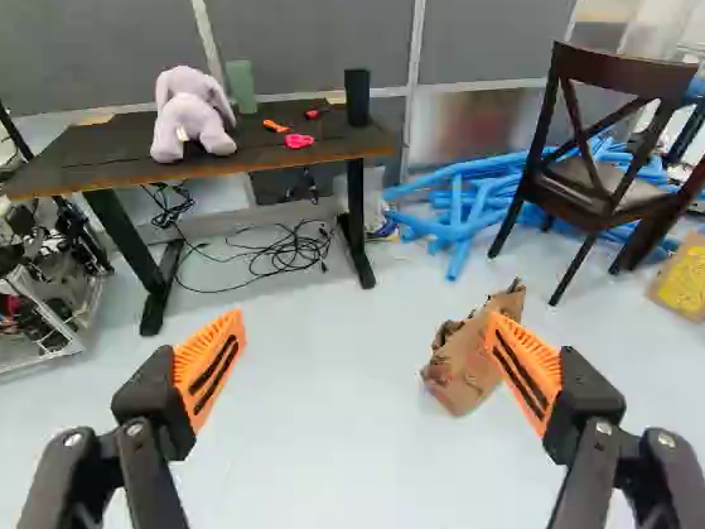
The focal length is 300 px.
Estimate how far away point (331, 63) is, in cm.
133.9
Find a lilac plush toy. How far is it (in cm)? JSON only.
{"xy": [189, 116], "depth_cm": 83.4}
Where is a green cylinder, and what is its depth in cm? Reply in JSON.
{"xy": [241, 89], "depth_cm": 113.2}
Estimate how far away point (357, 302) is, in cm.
131.6
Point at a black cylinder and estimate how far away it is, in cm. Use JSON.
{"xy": [357, 96], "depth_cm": 102.2}
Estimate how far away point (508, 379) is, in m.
0.154
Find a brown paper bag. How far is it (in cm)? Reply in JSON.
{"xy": [462, 364], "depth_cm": 86.3}
